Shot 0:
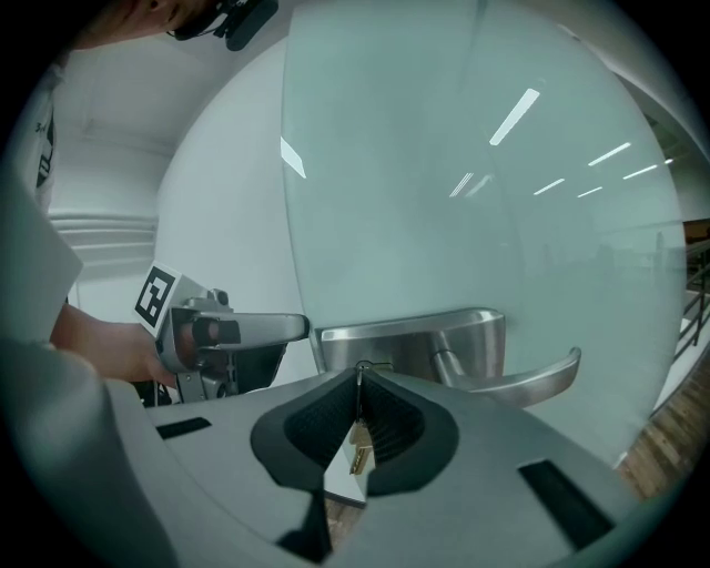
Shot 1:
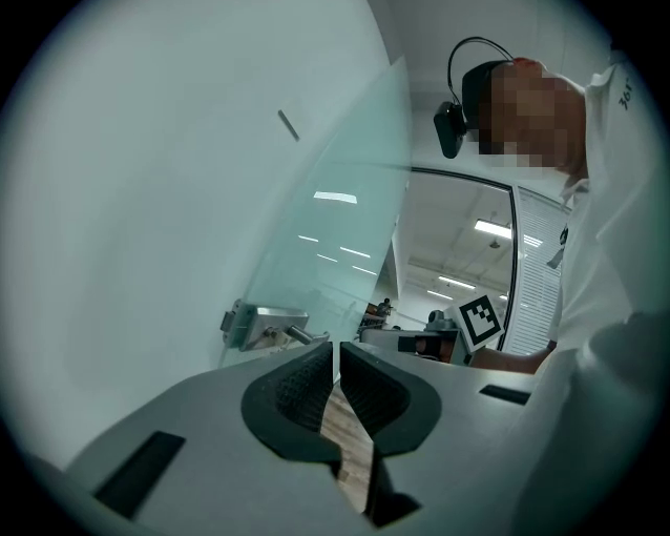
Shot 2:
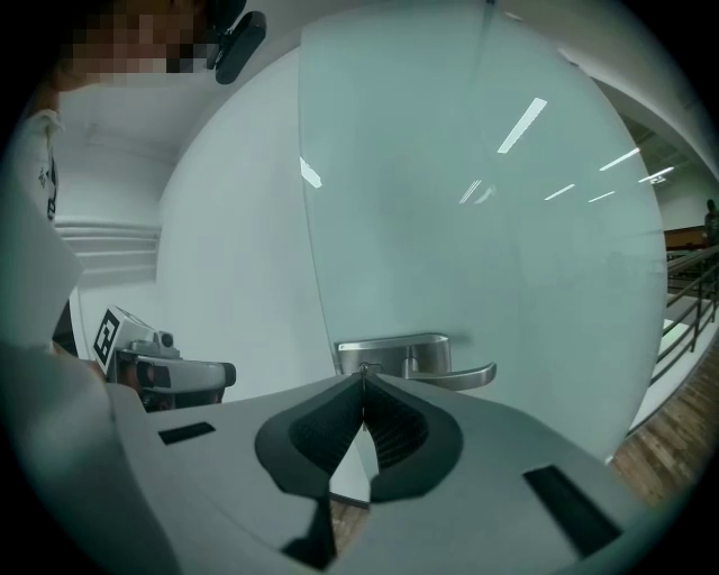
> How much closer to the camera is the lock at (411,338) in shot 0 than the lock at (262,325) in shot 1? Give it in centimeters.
10.5 centimetres
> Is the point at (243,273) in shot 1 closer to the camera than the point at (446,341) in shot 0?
no
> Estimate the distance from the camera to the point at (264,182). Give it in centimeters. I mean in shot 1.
27.8 centimetres
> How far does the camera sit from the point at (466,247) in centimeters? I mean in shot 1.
364.2 centimetres
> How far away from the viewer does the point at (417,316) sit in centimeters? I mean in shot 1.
648.6 centimetres
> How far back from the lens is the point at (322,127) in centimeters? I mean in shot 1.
33.4 centimetres
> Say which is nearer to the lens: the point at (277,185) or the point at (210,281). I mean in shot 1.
the point at (210,281)
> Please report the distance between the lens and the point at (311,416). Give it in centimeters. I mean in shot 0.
6.4 centimetres
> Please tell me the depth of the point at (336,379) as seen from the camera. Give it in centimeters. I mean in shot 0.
9.1 centimetres
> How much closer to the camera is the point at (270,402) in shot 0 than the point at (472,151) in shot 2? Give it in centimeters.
17.6 centimetres
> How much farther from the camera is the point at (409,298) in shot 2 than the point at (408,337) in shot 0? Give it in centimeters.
15.6 centimetres
